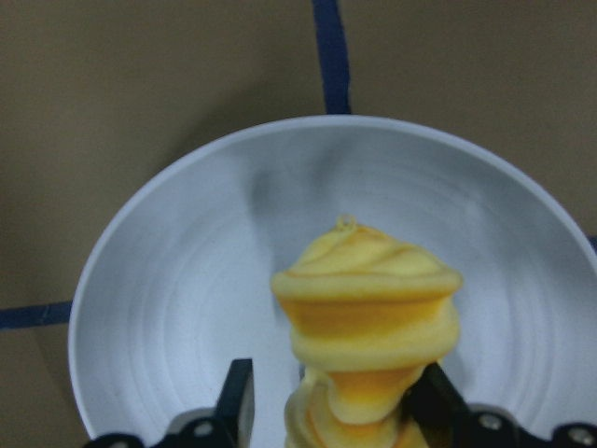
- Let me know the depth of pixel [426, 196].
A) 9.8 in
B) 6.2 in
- B) 6.2 in
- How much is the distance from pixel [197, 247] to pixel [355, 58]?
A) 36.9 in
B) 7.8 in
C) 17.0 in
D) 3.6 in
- D) 3.6 in
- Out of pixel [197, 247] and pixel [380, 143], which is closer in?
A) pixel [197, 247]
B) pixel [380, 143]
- B) pixel [380, 143]
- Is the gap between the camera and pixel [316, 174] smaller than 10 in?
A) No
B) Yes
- B) Yes
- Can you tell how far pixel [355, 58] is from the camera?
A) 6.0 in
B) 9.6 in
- A) 6.0 in
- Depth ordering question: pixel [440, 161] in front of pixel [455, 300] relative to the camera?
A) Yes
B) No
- A) Yes
